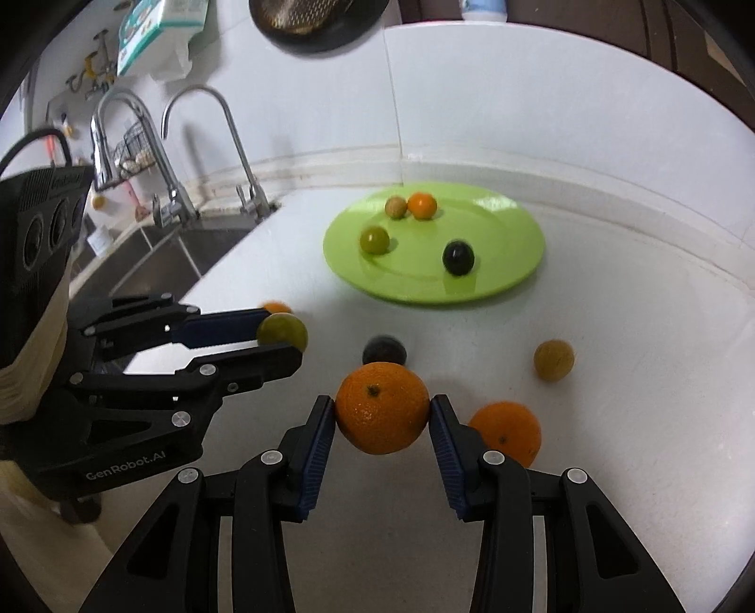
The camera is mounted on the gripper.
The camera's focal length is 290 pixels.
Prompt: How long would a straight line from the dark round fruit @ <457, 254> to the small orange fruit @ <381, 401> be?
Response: Around 6.3 inches.

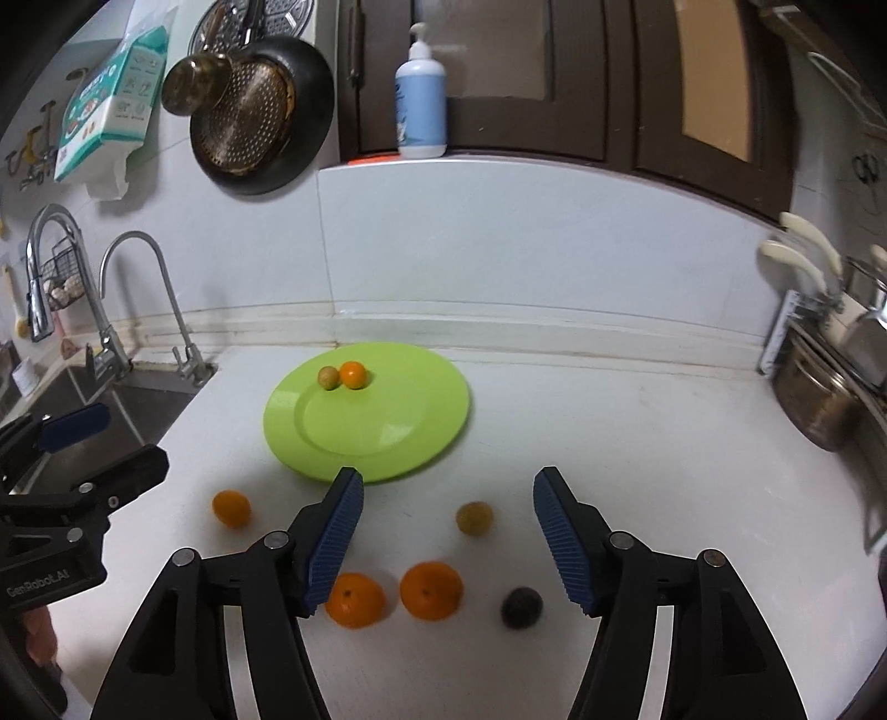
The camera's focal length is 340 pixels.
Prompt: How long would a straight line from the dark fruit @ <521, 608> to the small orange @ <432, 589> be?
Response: Around 2.3 inches.

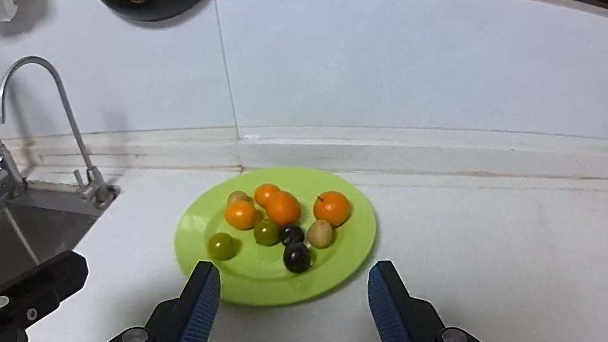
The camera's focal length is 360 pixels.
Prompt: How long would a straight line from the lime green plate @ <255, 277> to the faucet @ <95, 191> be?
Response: Around 12.3 inches.

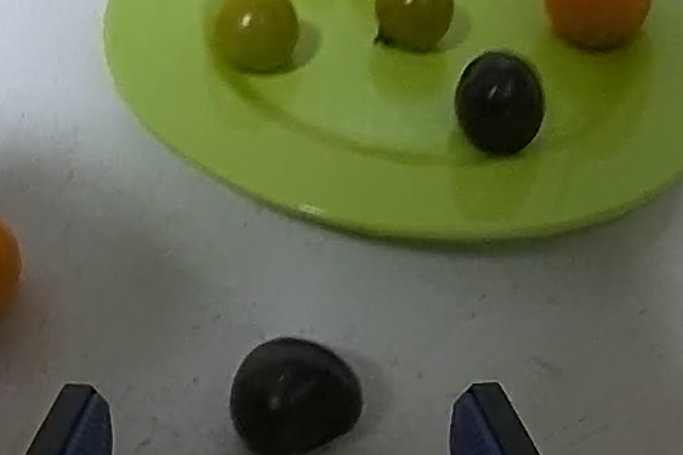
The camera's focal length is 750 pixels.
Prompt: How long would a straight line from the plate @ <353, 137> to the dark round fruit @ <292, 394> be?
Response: Around 3.8 inches.

